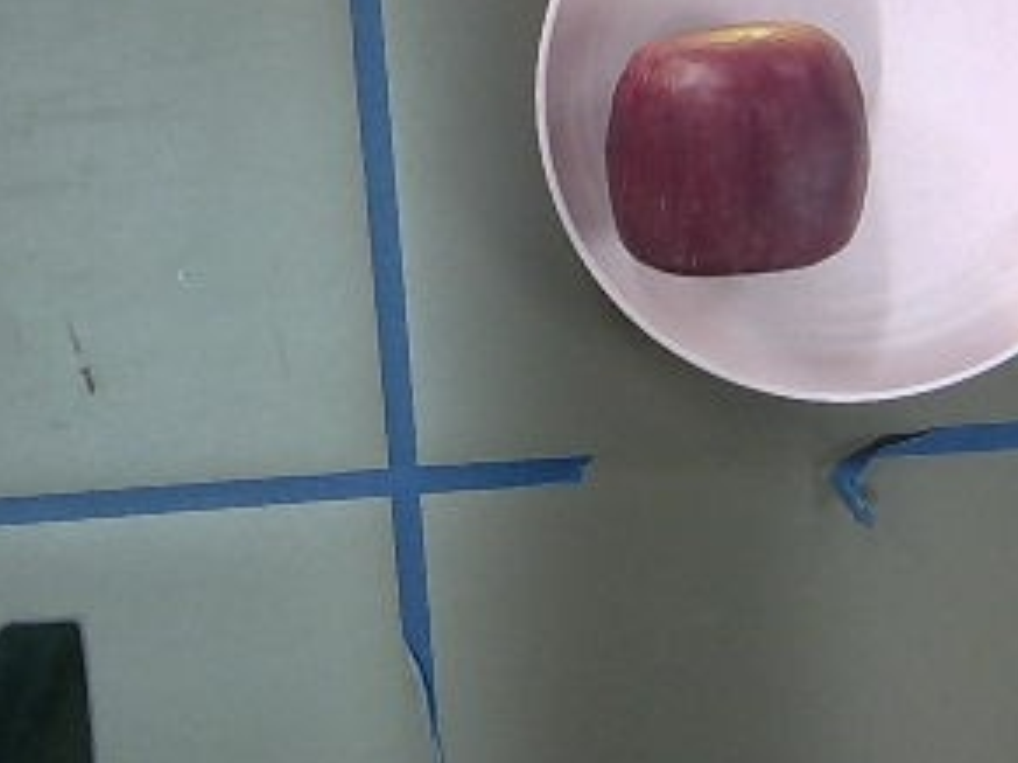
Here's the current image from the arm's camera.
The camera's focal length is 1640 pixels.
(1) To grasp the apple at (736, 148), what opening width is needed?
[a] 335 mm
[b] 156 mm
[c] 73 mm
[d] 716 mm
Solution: c
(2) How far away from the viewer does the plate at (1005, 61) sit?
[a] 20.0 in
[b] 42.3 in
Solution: a
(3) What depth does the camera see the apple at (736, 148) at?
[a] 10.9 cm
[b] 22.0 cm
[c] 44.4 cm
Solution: c
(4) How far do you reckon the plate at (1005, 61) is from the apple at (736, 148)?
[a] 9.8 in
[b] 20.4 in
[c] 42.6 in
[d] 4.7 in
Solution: d
